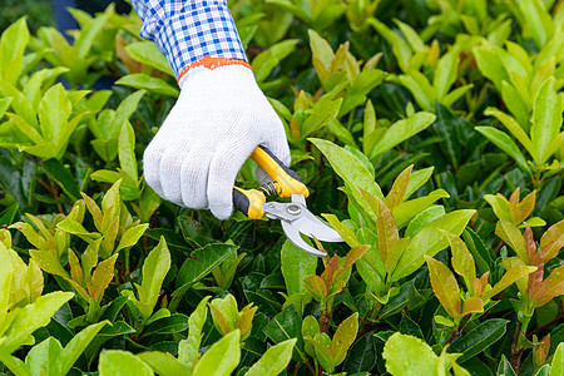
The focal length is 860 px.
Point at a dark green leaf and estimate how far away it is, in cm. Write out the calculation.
Pixel: (479, 339)
Endpoints: (451, 352), (508, 321)
Size in pixels = sqrt((508 - 451)^2 + (352 - 321)^2) = 65 px
Real size: about 5.1 cm
Depth = focal length * real size / size in pixels = 860 * 5.1 / 65 = 67.5 cm
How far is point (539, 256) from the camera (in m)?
0.680
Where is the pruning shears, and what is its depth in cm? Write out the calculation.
Pixel: (283, 211)
Endpoints: (251, 154), (326, 255)
Size in pixels = sqrt((326 - 251)^2 + (255 - 154)^2) = 126 px
Real size: about 10.6 cm
Depth = focal length * real size / size in pixels = 860 * 10.6 / 126 = 72.3 cm
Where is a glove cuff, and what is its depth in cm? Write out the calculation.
Pixel: (209, 65)
Endpoints: (178, 74), (246, 62)
Size in pixels = sqrt((246 - 178)^2 + (74 - 62)^2) = 69 px
Real size: about 6.5 cm
Depth = focal length * real size / size in pixels = 860 * 6.5 / 69 = 81.0 cm
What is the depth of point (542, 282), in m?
0.671
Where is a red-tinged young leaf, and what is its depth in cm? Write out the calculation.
Pixel: (444, 286)
Endpoints: (428, 256), (458, 316)
Size in pixels = sqrt((458 - 428)^2 + (316 - 256)^2) = 67 px
Real size: about 5.1 cm
Depth = focal length * real size / size in pixels = 860 * 5.1 / 67 = 65.5 cm
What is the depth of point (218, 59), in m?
0.807
